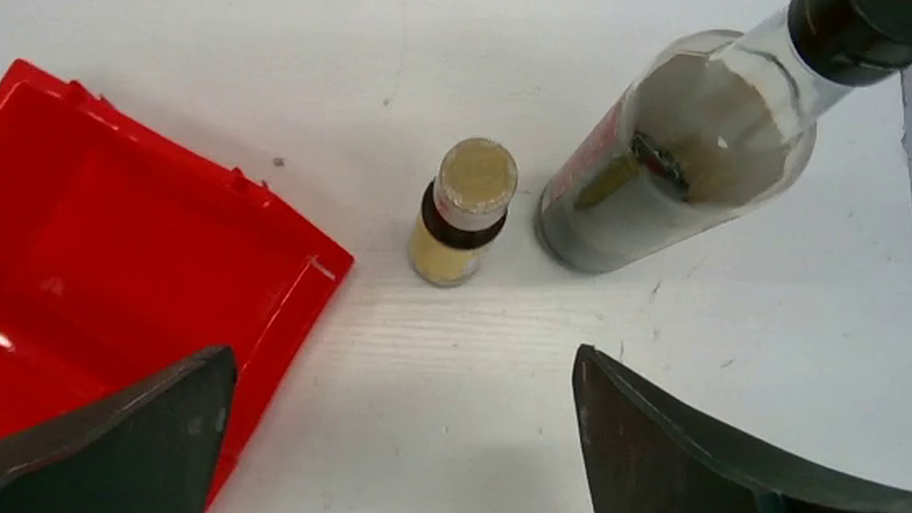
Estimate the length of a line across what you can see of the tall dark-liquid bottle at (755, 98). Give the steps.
Actual size ≈ 5.4 cm
Endpoints: (713, 29), (801, 172)
Size in pixels = √((801 − 713)² + (172 − 29)²) = 168 px
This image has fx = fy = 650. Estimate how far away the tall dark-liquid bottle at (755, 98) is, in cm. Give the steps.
Depth = focal length × actual size / size in pixels = 650 × 5.4 / 168 = 20.9 cm
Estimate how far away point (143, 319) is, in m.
0.360
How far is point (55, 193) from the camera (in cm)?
35.4
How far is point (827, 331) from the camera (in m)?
0.382
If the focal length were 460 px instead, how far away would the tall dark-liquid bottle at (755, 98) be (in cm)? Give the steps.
Depth = focal length × actual size / size in pixels = 460 × 5.4 / 168 = 14.8 cm
